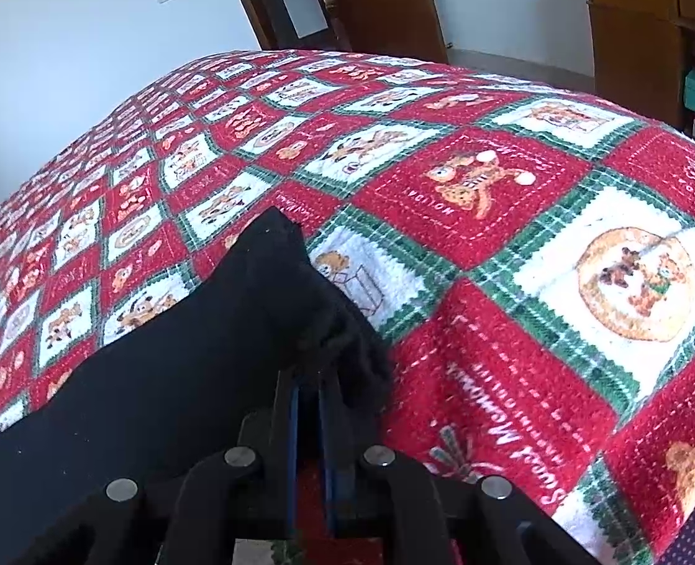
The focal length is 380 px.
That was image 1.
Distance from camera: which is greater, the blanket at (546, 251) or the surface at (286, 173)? the surface at (286, 173)
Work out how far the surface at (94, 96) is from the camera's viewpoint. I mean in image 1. 66.6 in
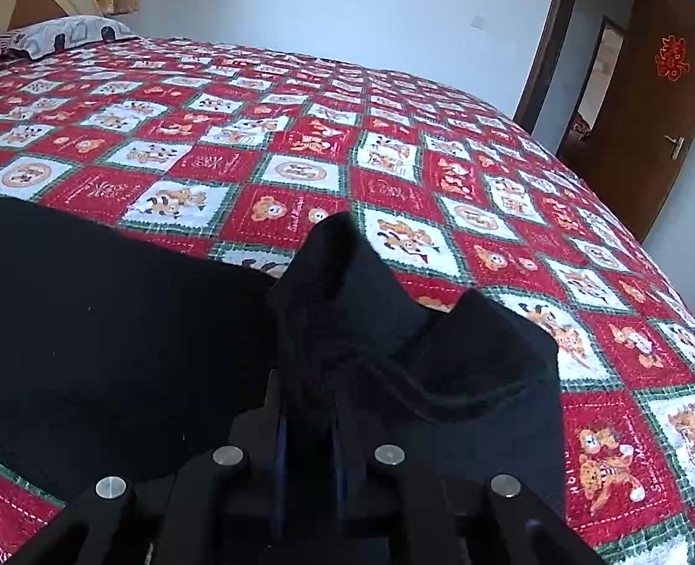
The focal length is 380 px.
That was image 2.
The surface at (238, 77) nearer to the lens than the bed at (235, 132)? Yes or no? no
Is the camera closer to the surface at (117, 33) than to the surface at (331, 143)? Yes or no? no
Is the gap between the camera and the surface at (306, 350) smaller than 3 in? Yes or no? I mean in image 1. no
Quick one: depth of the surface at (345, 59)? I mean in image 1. 24.1 in
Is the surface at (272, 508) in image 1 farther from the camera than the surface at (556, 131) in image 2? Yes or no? no
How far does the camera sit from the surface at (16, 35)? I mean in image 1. 46.4 in
